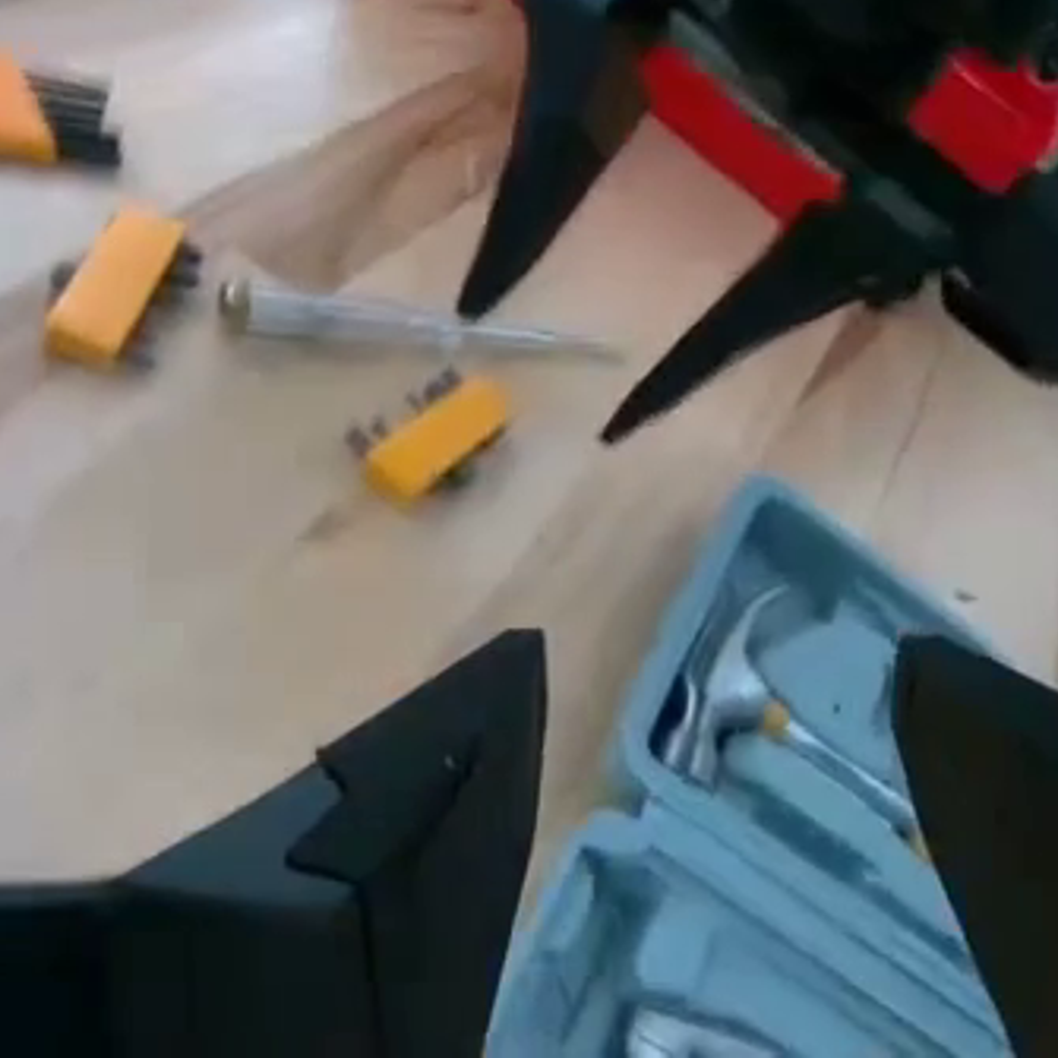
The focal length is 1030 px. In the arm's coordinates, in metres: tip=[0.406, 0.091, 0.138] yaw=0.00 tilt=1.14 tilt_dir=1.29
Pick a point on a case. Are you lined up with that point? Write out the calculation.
Case: pixel (746, 914)
Spot straight below the gripper: (330, 1000)
Error right in the picture ≈ 0.086 m
Error up in the picture ≈ 0.025 m
Picture right, in the arm's axes = (cos(yaw), sin(yaw)) = (cos(0.00), sin(0.00)) = (1.000, 0.000)
Picture up, in the arm's axes = (-sin(yaw), cos(yaw)) = (0.000, 1.000)
Move = error right · picture right + error up · picture up = 0.086 · (1.000, 0.000) + 0.025 · (0.000, 1.000) = (0.086, 0.025) m
Target = tip + move = (0.406, 0.091) + (0.086, 0.025) = (0.492, 0.116) m
Distance to move = √(0.086² + 0.025²) = 0.090 m
Lined up (within 0.02 m)? 0.090 ≥ 0.02, so no
